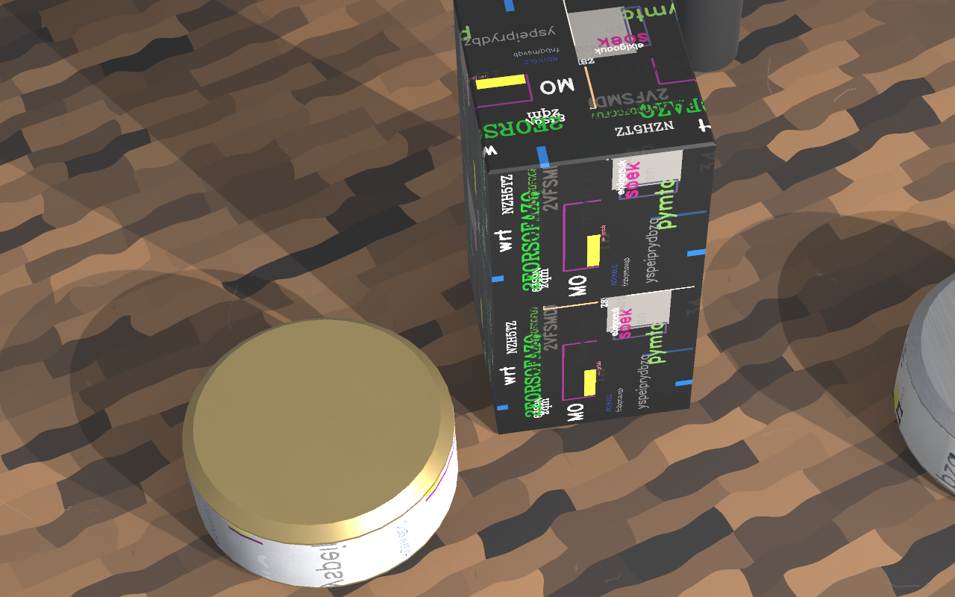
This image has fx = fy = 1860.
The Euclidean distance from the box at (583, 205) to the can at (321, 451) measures 115 mm.
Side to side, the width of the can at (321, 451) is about 83 mm.
